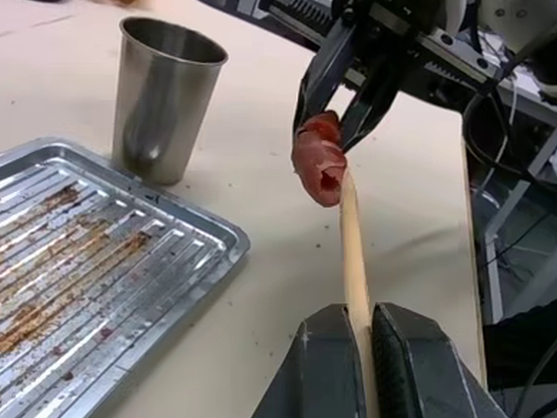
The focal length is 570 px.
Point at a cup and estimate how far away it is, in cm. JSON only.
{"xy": [169, 63], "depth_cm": 30.8}
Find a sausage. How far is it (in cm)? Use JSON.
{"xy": [318, 159], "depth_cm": 19.7}
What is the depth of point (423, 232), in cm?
43.7
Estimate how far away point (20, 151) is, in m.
0.322
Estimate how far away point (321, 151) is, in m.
0.200
